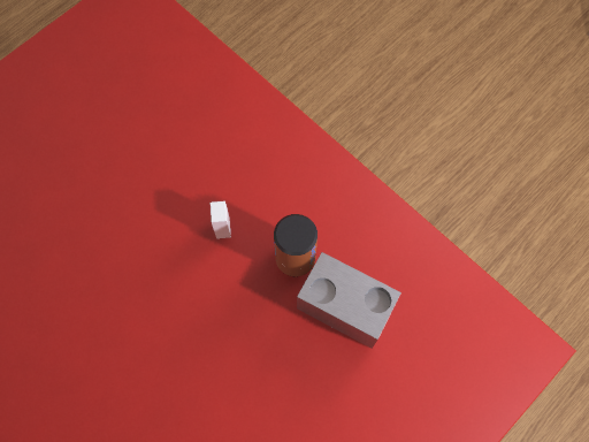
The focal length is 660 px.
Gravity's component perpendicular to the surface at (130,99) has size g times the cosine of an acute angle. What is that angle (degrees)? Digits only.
0
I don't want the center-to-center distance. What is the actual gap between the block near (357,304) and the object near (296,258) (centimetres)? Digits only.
0.9
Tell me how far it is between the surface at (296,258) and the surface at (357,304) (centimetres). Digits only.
11.4
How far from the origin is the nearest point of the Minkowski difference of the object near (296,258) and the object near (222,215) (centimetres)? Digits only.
8.1
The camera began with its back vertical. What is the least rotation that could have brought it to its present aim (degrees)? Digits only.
69
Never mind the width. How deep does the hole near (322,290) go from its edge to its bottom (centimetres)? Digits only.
1.1
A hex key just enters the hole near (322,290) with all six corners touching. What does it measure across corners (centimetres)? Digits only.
4.0
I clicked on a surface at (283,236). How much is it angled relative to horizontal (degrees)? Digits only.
1
